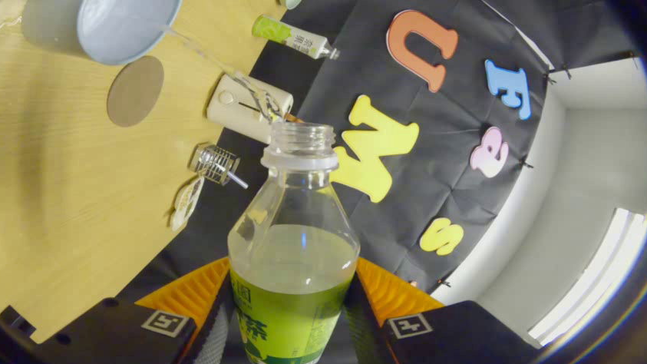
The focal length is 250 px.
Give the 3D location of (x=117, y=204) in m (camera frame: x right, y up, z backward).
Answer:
(-0.388, -0.063, -0.350)

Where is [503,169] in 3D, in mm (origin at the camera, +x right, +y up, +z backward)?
(886, 40, -967)

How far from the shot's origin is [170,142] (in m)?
0.48

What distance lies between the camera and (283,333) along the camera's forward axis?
9.9 centimetres

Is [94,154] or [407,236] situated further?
[407,236]

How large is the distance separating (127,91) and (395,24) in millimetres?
815

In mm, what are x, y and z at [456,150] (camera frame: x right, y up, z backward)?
(539, 131, -885)

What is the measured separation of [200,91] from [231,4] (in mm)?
244

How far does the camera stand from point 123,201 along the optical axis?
1.217 ft

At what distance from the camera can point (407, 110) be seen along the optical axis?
0.80 meters

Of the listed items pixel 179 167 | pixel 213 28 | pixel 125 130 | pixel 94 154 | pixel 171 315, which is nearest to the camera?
pixel 171 315

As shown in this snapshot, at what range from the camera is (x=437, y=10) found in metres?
0.62

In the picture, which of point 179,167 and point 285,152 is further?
point 179,167

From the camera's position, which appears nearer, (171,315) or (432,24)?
(171,315)

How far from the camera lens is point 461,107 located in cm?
81.6

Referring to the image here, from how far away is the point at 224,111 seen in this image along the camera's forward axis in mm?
471

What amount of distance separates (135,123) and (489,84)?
1.18m

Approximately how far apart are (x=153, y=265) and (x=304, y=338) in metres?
1.08

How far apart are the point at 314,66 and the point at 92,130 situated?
0.65m

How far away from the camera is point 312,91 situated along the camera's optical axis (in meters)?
0.72

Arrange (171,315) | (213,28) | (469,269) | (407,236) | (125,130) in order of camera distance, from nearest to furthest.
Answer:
(171,315)
(125,130)
(213,28)
(407,236)
(469,269)

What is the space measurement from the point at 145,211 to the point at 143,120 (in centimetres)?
29.8

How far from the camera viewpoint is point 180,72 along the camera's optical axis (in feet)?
1.15
